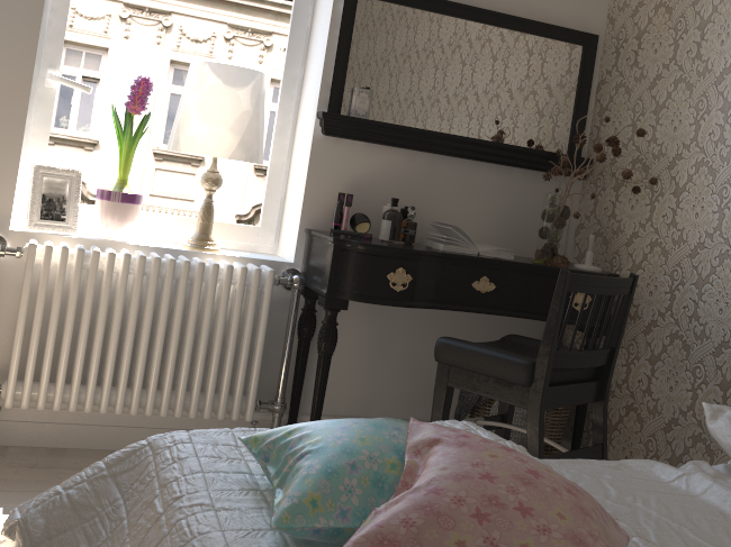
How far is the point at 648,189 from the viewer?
137 inches

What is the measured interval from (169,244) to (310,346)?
0.63m

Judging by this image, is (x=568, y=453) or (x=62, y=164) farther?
(x=62, y=164)

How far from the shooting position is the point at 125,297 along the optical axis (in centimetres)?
340

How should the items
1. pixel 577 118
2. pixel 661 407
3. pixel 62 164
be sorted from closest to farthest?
pixel 661 407 → pixel 62 164 → pixel 577 118

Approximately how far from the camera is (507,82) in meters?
3.74

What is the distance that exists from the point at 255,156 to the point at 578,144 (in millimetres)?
1147

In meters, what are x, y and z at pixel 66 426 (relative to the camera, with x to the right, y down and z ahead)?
(-0.98, 0.50, 3.38)

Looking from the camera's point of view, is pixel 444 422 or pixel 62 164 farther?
pixel 62 164

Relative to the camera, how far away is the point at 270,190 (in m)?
3.75

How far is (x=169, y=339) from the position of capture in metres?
3.35

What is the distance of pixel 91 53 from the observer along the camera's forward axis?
3.50 meters

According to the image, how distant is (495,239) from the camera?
150 inches

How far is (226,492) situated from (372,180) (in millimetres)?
2162

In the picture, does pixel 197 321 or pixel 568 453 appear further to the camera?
pixel 197 321

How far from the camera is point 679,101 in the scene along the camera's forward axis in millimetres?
3354

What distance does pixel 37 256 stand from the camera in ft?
10.4

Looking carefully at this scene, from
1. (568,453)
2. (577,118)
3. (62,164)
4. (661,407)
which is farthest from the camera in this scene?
(577,118)

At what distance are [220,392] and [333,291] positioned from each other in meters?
0.52

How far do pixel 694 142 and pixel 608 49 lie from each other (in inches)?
28.4

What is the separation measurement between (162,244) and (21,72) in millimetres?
750

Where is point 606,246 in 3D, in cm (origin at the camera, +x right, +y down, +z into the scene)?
(91, -10, 370)

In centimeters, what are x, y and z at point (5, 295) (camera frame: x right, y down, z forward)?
(-116, 7, 328)
